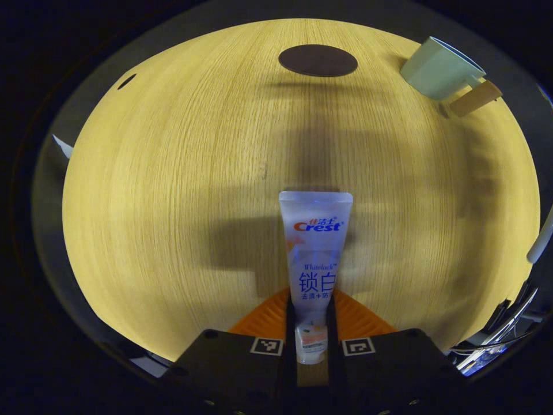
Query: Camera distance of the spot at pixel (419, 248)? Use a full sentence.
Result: The camera's distance to the spot at pixel (419, 248) comes out to 0.133 m.
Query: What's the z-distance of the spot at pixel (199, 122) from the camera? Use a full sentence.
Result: Along the camera's viewing axis, the spot at pixel (199, 122) is 0.159 m out.
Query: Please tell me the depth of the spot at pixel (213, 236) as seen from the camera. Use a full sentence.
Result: From where the picture was taken, the spot at pixel (213, 236) is about 0.154 m away.
